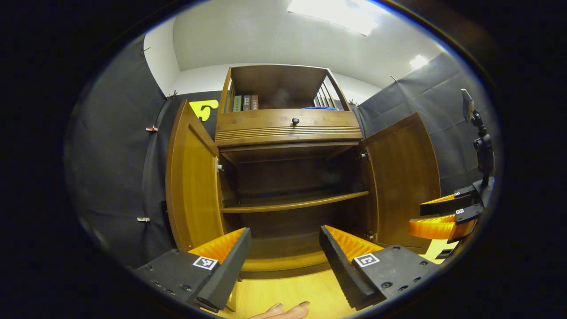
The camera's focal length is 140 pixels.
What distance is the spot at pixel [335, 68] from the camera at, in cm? 182.6 centimeters
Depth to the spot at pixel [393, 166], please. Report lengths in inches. 14.2 inches
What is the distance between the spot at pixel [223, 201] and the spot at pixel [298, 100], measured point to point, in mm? 931 millimeters
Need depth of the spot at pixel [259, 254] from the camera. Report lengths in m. 0.516 meters
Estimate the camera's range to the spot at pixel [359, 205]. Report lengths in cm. 52.7 centimeters
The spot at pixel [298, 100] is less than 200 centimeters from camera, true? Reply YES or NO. YES
